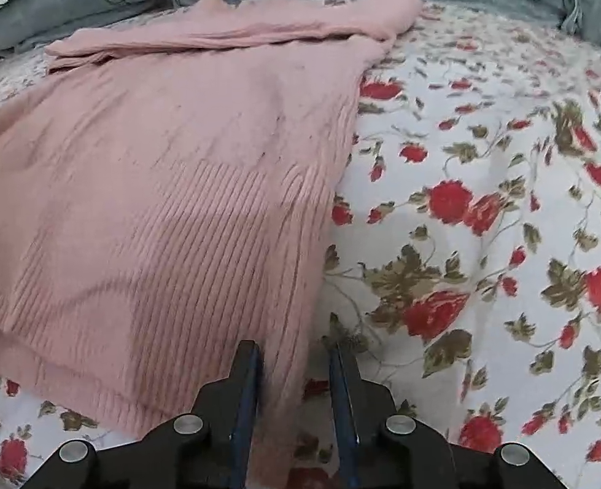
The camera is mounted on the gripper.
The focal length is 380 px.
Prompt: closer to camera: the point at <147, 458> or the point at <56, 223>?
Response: point at <147, 458>

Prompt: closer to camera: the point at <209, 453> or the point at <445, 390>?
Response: point at <209, 453>

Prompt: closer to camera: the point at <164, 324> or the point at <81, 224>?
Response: point at <164, 324>

